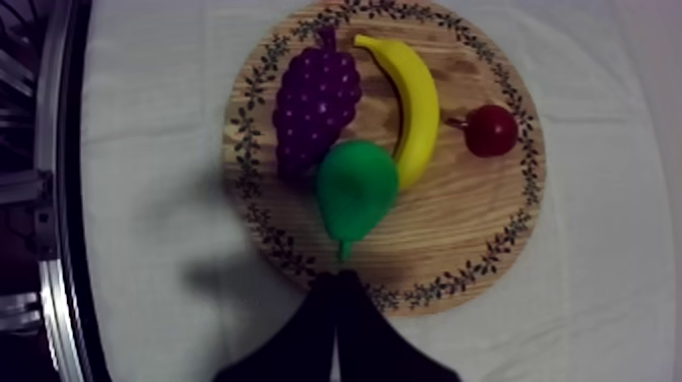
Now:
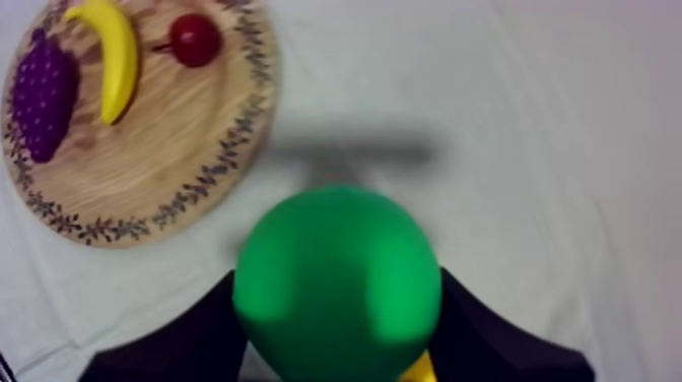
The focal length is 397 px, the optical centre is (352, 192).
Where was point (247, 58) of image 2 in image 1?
[523, 173]
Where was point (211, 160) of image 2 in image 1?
[476, 257]
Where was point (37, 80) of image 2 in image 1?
[328, 88]
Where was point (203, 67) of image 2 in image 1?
[483, 161]
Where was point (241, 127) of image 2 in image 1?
[506, 236]
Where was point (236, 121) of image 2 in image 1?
[505, 229]
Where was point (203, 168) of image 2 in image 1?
[467, 263]
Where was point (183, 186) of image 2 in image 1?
[444, 273]
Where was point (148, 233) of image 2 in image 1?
[396, 307]
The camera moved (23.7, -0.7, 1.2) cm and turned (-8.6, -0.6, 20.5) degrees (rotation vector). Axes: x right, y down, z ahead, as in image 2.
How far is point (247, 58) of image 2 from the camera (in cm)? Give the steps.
Same point in image 1: (523, 173)
Lens distortion: too large to triangulate
Depth by eye: about 33.2 cm
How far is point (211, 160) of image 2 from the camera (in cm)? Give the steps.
Same point in image 1: (476, 257)
Lens distortion: too large to triangulate
Depth by eye: about 32.3 cm
